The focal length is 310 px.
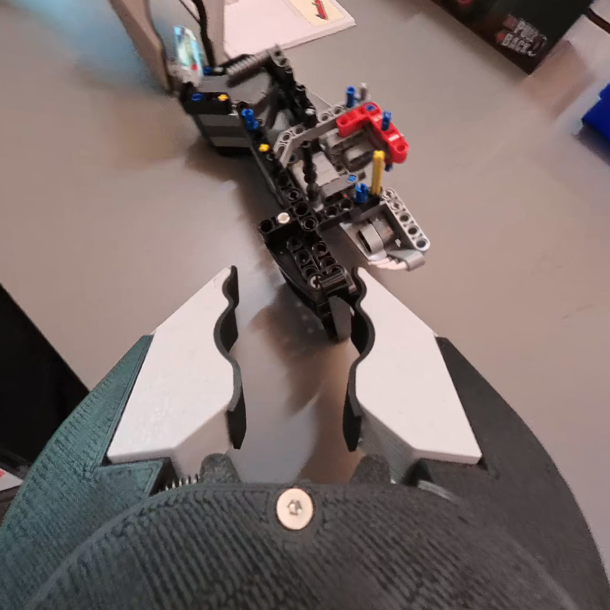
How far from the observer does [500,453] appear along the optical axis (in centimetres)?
6.4

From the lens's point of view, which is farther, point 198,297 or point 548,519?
point 198,297

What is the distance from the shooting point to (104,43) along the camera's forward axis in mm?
212

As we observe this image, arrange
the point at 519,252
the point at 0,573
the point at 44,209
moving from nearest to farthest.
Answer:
the point at 0,573
the point at 44,209
the point at 519,252

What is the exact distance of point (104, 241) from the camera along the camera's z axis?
0.561 ft

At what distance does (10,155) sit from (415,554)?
0.873 ft

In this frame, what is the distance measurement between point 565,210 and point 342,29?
9.43 inches

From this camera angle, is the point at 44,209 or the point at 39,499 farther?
the point at 44,209

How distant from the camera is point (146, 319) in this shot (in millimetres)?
163

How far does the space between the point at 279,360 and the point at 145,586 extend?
12.8cm

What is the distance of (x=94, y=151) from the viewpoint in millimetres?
186

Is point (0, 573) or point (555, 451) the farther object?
point (555, 451)

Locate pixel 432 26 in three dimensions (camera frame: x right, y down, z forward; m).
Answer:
(0.120, -0.265, 0.285)

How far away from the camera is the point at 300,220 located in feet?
0.455

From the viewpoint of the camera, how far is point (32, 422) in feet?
0.722

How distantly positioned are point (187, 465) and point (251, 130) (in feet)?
0.510

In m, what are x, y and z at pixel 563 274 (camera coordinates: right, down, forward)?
(0.182, -0.022, 0.223)

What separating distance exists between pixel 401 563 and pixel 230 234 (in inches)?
6.85

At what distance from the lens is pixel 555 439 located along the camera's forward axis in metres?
0.185

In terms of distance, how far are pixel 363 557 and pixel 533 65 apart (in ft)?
1.319

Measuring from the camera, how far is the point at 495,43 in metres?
0.288

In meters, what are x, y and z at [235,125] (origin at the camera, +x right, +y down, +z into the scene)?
(-0.041, -0.104, 0.172)

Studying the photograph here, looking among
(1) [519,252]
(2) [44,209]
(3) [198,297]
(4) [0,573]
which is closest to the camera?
(4) [0,573]
